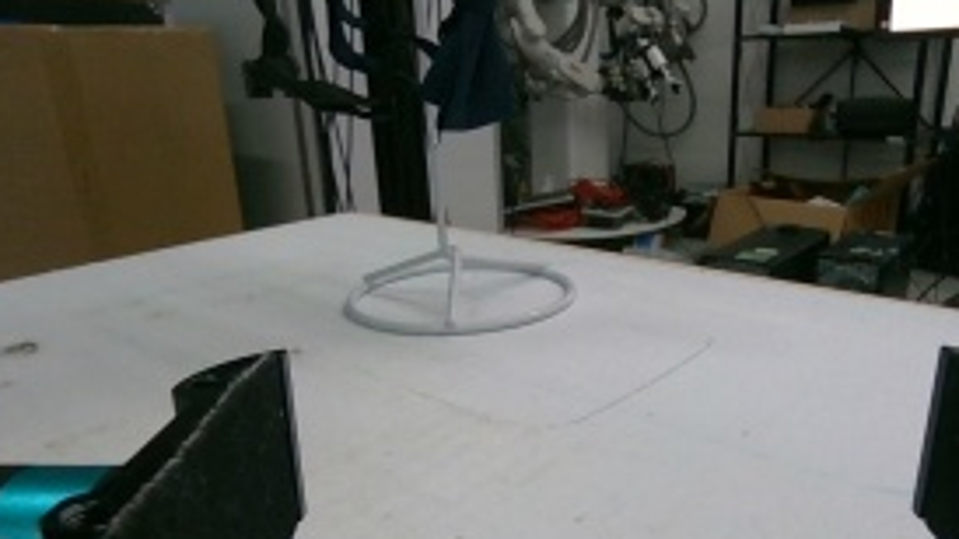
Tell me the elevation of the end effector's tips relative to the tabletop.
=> The tips are 8.8 cm up.
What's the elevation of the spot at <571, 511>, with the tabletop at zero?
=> Its height is 0.0 cm.
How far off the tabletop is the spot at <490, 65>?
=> Its height is 13.3 cm.
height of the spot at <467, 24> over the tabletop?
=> It's 15.0 cm up.
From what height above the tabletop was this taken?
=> The camera is at 13.6 cm.
